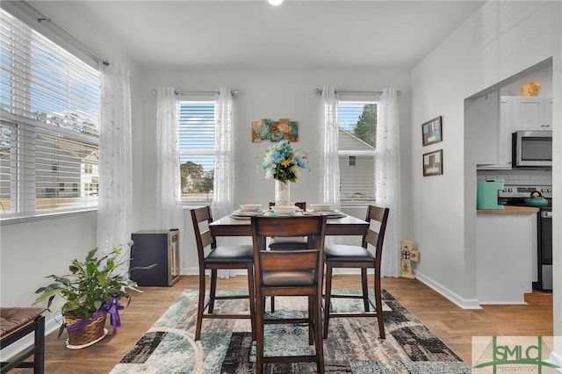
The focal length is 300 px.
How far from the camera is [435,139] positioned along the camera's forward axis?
347 cm

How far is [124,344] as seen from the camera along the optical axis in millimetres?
2205

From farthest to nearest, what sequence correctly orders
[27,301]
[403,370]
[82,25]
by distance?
[82,25], [27,301], [403,370]

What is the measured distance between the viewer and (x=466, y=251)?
2.96 meters

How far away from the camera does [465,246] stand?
296cm

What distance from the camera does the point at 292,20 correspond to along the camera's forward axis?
2885 mm

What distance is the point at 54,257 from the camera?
243 cm

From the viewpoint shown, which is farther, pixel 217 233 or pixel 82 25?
pixel 82 25

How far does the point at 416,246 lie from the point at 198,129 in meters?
3.28

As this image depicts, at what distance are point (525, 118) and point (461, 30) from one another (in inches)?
59.2

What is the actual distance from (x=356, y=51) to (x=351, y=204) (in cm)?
192

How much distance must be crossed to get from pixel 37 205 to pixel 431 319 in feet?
10.9

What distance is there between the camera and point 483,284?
3.00 metres

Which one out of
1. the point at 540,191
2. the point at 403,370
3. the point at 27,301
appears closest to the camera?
the point at 403,370

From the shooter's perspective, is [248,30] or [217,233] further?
[248,30]

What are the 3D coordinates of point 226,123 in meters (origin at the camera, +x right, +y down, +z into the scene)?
(-0.70, -0.82, 3.92)

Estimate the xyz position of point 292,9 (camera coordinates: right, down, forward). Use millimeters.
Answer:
(106, -1588, 2703)

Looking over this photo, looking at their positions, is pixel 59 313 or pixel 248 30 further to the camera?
pixel 248 30

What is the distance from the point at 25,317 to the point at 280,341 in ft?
5.02

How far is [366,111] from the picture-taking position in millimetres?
4133

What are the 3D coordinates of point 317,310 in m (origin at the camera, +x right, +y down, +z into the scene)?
(0.21, 0.71, 1.73)

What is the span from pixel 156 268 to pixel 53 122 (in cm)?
185

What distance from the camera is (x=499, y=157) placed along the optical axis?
10.4ft
